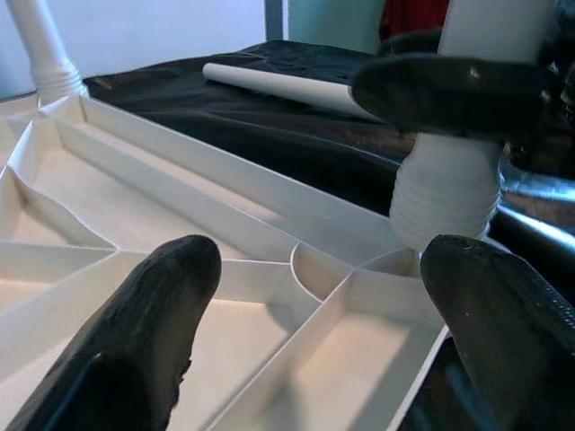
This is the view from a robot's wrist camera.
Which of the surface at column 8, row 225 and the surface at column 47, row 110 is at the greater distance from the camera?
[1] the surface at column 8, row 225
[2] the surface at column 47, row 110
[2] the surface at column 47, row 110
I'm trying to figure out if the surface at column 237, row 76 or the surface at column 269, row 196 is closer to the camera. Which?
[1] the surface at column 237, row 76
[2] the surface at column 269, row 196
[2] the surface at column 269, row 196
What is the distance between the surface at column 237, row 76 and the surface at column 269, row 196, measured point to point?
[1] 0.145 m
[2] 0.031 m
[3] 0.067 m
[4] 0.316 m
[4] 0.316 m
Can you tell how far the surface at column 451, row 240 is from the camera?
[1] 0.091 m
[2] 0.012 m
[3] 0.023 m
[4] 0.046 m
[1] 0.091 m
